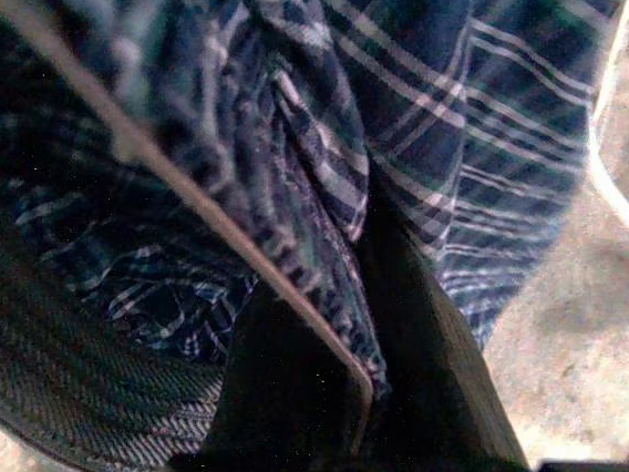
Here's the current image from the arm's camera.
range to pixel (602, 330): 0.741 meters
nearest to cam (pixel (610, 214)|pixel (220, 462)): pixel (220, 462)
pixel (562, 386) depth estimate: 0.721 meters
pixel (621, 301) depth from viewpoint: 0.751 meters
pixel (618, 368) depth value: 0.724 meters
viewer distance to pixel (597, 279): 0.762 meters
